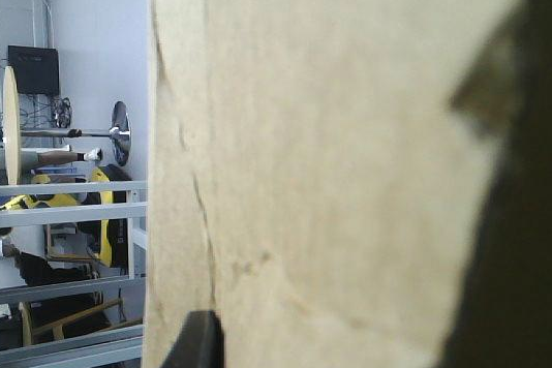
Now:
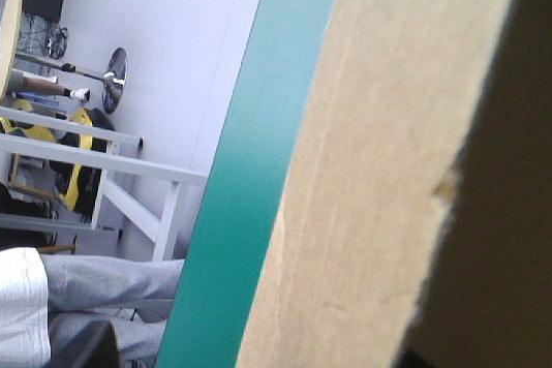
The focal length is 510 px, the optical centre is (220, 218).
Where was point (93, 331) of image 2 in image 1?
on the gripper
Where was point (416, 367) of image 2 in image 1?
on the gripper
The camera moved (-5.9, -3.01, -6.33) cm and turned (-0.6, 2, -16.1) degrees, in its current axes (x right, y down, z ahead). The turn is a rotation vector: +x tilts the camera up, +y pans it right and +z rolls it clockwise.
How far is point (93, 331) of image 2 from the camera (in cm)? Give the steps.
Match in image 1: it moves with the camera, so can't triangulate
Estimated depth ≈ 10.9 cm
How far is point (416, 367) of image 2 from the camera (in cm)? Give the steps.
Match in image 1: it moves with the camera, so can't triangulate
Estimated depth ≈ 8.9 cm
